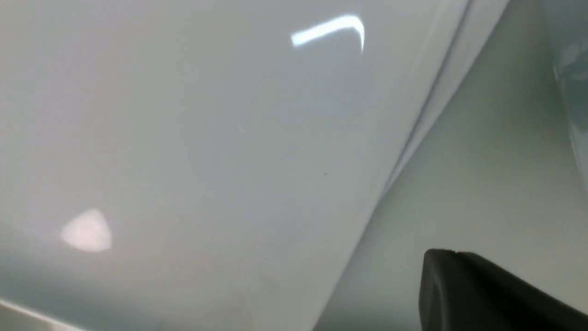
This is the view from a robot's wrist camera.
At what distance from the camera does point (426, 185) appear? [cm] 19.5
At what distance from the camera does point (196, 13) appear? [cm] 15.5
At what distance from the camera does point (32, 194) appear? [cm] 16.1
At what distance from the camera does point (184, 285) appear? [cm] 17.3
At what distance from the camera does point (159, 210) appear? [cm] 16.7
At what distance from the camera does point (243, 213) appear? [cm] 16.9
